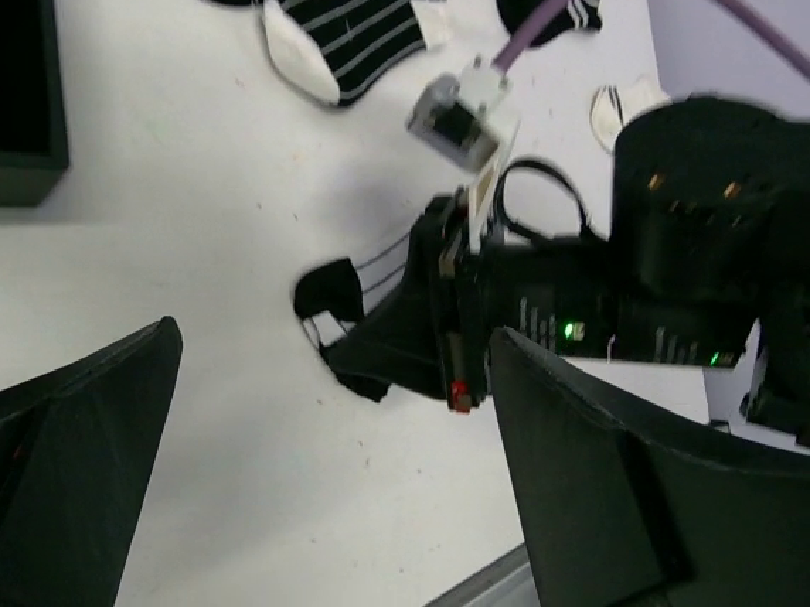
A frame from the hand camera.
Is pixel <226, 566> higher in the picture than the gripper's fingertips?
no
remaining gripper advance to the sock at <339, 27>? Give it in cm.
28.1 centimetres
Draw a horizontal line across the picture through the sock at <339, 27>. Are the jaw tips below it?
yes
